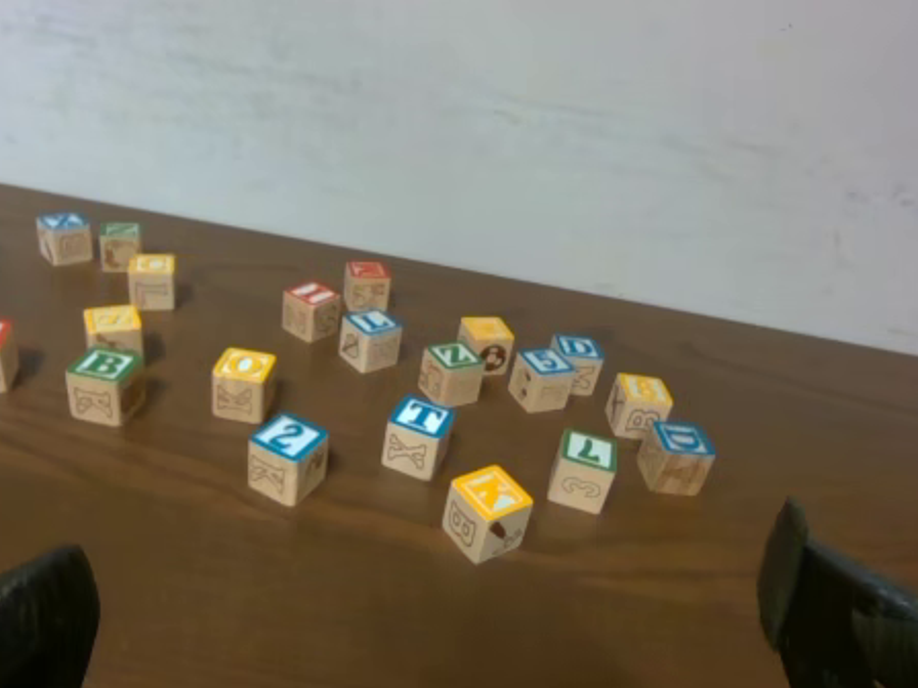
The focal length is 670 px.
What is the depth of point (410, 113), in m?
0.555
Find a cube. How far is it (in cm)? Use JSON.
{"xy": [416, 437], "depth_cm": 35.0}
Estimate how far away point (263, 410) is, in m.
0.380
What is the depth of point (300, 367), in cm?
43.8
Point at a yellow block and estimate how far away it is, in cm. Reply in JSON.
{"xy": [490, 488], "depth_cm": 31.5}
